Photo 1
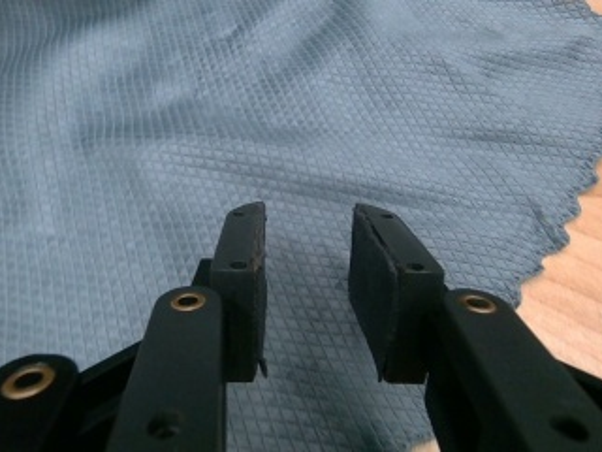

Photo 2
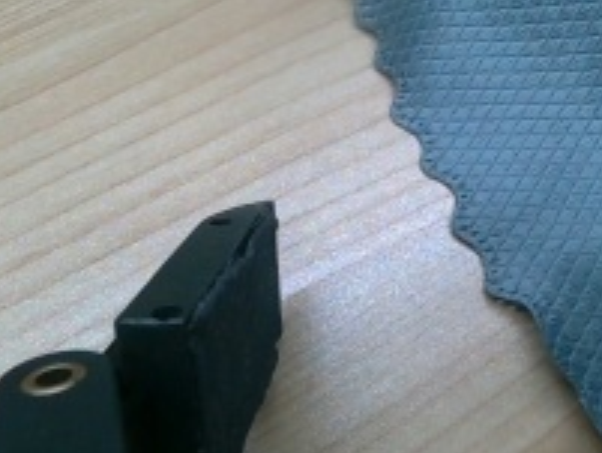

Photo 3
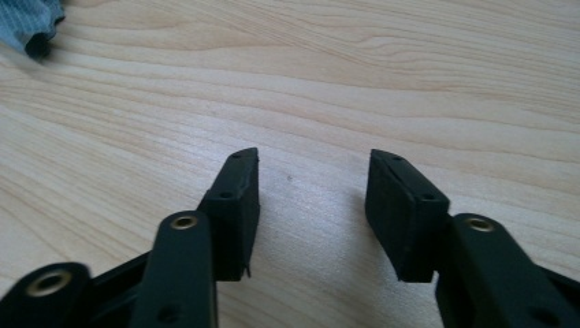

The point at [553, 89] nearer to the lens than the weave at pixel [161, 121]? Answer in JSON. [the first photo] {"result": false}
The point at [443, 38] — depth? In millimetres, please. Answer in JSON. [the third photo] {"result_mm": 158}
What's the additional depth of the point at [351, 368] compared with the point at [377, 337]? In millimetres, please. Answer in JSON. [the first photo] {"result_mm": 23}
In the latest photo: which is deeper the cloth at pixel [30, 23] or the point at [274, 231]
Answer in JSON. {"result": "cloth at pixel [30, 23]"}
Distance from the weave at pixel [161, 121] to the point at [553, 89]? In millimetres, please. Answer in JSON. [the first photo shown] {"result_mm": 140}
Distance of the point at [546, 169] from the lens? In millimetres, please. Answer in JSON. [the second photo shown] {"result_mm": 116}
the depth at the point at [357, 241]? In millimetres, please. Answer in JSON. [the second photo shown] {"result_mm": 116}
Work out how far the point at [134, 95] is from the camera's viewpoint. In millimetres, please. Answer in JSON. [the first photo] {"result_mm": 137}
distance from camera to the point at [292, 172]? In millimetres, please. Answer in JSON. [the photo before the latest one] {"result_mm": 125}
